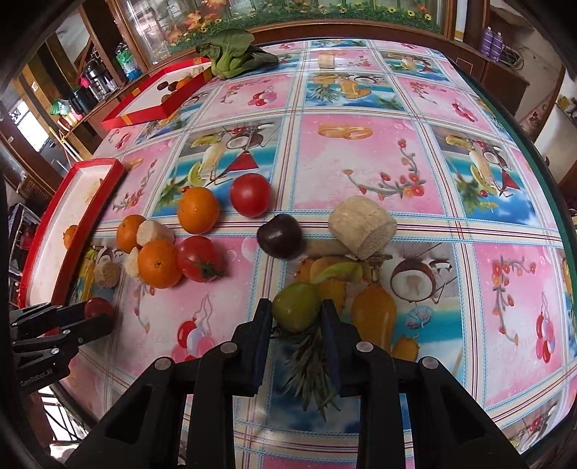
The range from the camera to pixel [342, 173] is 17.4 centimeters.
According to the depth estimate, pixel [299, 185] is 17.5 centimeters from the camera.
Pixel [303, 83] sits 25.5 centimeters from the camera.
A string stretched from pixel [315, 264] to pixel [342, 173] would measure 8.2 centimeters.
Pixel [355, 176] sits 17.1 centimeters from the camera.
